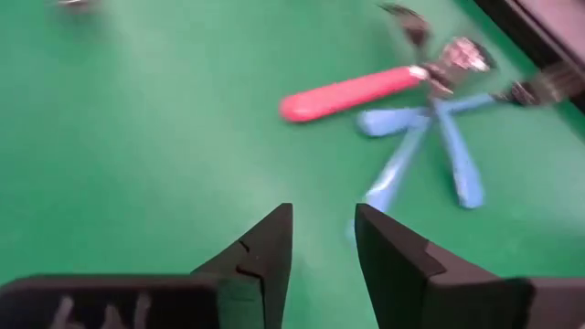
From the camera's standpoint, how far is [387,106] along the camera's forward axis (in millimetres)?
222

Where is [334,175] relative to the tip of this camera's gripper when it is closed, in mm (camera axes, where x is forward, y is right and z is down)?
(85, 16, -12)

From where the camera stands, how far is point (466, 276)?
0.06 meters

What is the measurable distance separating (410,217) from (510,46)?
20.7 centimetres

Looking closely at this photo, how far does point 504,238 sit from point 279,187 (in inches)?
6.24

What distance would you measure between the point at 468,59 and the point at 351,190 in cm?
14.1

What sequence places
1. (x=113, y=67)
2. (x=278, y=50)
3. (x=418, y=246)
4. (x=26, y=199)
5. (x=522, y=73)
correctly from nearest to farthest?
(x=418, y=246)
(x=26, y=199)
(x=113, y=67)
(x=278, y=50)
(x=522, y=73)

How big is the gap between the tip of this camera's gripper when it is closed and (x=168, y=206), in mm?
100

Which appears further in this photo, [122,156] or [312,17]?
[312,17]

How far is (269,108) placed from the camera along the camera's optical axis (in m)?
0.20

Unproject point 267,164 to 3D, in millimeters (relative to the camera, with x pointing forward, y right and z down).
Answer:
(188, -16, 0)

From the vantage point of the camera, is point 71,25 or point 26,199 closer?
point 26,199

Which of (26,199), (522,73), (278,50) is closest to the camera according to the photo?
(26,199)

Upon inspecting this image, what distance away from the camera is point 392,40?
0.812ft

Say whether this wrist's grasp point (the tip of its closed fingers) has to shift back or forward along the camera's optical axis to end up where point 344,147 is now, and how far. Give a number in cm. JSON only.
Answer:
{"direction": "forward", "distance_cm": 9.3}

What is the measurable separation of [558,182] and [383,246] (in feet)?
0.77

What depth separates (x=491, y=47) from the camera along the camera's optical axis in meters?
0.27

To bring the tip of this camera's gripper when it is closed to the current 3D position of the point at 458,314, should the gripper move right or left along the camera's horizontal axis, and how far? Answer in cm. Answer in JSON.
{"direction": "right", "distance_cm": 1.7}

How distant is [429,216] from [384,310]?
13.3 cm

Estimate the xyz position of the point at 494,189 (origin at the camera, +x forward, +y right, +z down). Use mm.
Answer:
(214, 147, 18)

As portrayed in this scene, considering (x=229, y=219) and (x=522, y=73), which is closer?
(x=229, y=219)

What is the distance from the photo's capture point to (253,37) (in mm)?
221

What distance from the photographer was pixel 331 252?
0.578 feet

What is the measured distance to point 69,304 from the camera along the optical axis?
3.5 centimetres

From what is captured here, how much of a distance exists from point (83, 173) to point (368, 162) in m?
0.17

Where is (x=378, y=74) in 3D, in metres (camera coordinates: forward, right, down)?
(0.216, 0.063, -0.066)

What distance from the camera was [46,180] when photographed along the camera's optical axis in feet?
0.52
